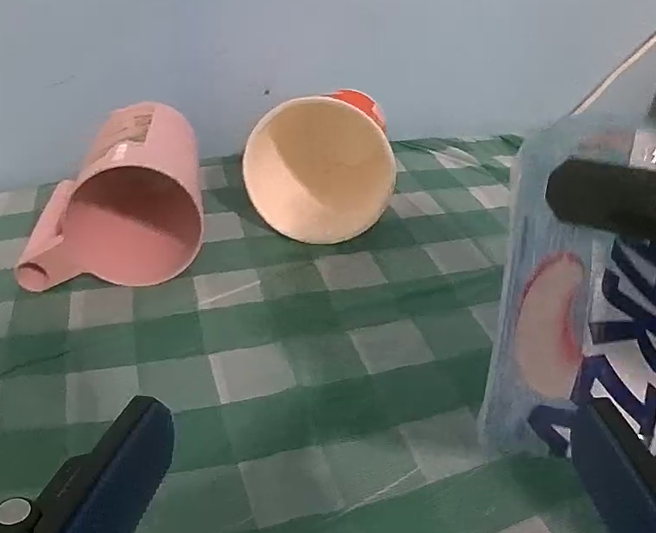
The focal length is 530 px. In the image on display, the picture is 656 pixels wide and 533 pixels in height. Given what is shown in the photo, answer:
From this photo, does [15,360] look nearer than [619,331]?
No

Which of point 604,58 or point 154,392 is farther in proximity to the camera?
point 604,58

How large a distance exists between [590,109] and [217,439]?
51.1cm

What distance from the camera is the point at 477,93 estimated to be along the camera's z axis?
0.451 metres

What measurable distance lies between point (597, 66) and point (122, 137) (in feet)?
1.551

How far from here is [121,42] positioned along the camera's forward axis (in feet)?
1.064

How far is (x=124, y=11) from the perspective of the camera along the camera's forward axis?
12.28 inches

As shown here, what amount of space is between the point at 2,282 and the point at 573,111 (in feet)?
1.773

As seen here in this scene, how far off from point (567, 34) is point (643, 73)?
0.148 meters

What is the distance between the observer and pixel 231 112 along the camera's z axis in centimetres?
38.7

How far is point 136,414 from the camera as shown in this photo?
102 mm

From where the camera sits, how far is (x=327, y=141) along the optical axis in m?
0.317

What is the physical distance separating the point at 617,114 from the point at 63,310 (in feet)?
1.923

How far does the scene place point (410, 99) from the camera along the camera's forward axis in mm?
433

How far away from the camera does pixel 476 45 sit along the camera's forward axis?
420mm

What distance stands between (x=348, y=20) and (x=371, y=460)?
31.3cm

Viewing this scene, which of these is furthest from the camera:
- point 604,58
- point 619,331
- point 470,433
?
point 604,58

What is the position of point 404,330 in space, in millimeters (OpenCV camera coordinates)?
(40, 34, 273)

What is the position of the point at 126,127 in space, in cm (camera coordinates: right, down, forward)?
(-11.5, -7.7, 27.6)

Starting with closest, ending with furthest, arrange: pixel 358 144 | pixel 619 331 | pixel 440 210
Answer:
1. pixel 619 331
2. pixel 358 144
3. pixel 440 210

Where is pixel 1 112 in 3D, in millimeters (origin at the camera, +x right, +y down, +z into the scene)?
(-241, -109, 320)

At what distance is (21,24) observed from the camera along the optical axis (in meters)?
0.288

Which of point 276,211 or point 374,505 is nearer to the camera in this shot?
point 374,505
